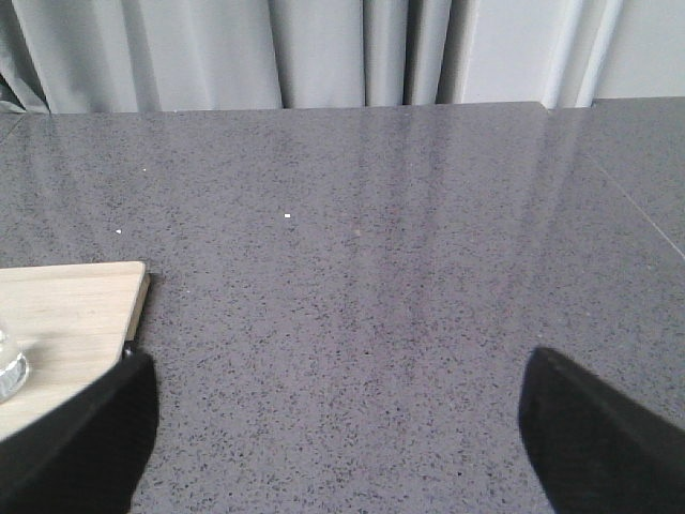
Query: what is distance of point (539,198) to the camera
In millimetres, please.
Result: 536 millimetres
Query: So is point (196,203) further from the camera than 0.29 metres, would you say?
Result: yes
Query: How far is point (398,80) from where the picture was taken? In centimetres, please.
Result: 69.6 centimetres
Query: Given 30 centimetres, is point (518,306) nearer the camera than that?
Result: no
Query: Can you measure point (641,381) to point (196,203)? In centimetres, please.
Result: 40.8 centimetres
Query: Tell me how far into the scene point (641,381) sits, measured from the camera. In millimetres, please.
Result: 360 millimetres
